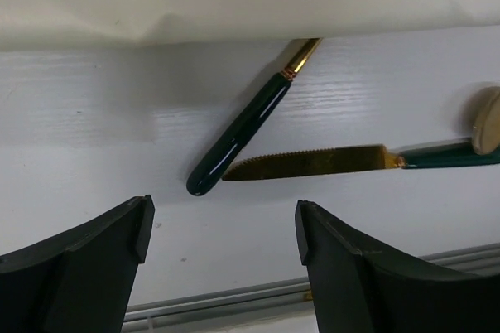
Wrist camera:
The knife at (x=364, y=158) closer than 0.071 metres to the fingertips?
(A) No (B) Yes
A

